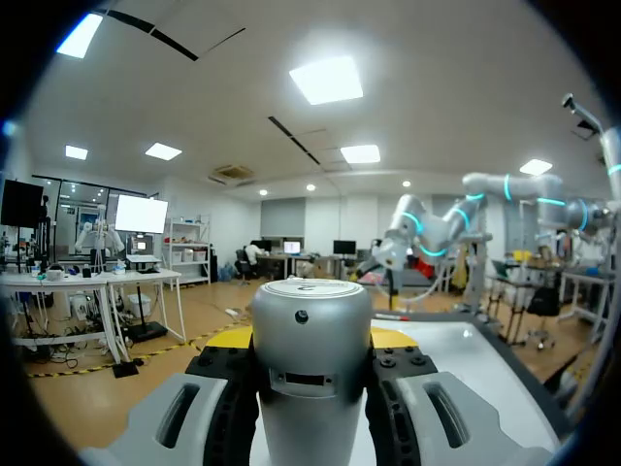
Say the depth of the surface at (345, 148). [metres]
3.045 m
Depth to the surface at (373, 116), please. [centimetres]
217.7 cm
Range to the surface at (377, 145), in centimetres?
288.1 cm
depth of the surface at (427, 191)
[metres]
4.490 m
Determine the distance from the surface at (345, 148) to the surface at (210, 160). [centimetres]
252.7 cm
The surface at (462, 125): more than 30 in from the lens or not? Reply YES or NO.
YES
